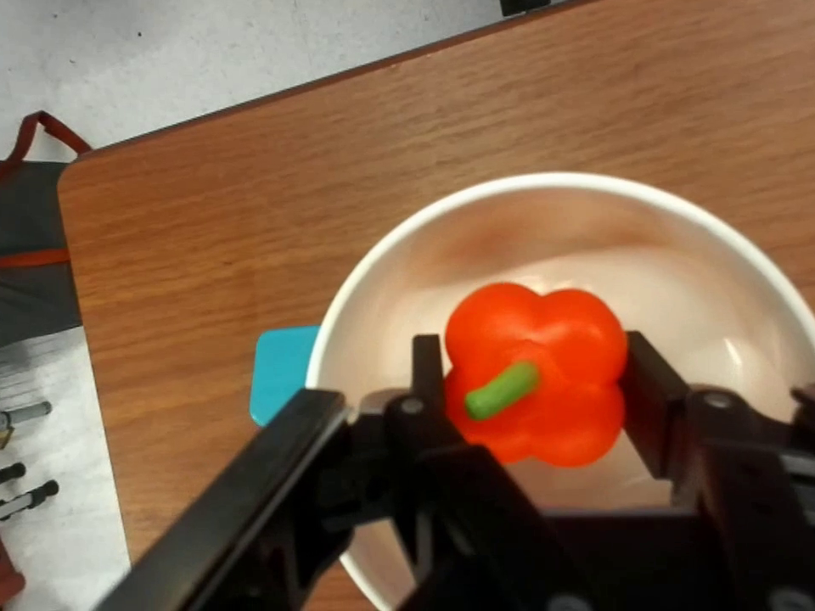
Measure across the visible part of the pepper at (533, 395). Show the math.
Real span: about 4.1 cm
Endpoints: (532, 457), (537, 293)
Apparent span = sqrt((537 - 532)^2 + (457 - 293)^2) = 164 px
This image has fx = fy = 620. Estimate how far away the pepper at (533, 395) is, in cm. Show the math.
Depth = focal length * real span / apparent span = 620 * 4.1 / 164 = 15.5 cm
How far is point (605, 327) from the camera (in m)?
0.15
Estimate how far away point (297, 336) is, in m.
0.17
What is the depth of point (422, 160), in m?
0.22
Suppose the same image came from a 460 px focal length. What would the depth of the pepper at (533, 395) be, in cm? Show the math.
Depth = focal length * real span / apparent span = 460 * 4.1 / 164 = 11.5 cm
